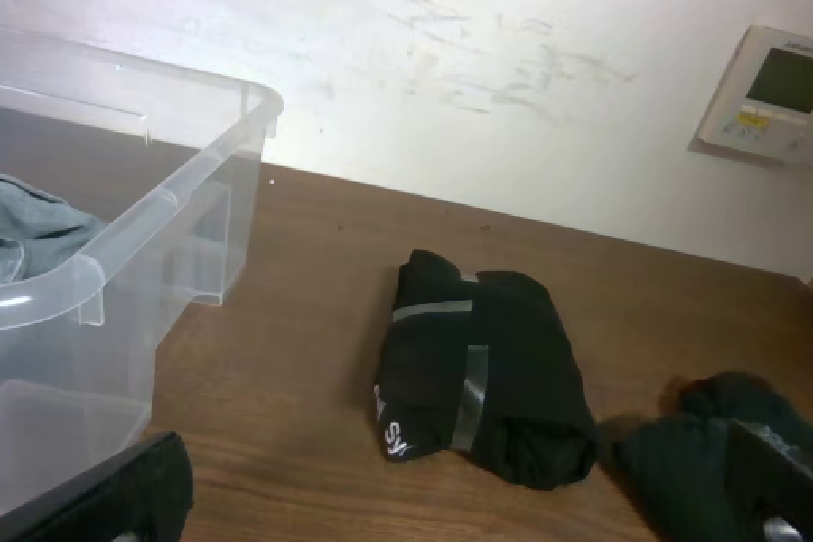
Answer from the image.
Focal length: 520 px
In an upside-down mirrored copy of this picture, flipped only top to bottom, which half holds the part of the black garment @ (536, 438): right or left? right
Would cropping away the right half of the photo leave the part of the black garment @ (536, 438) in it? no
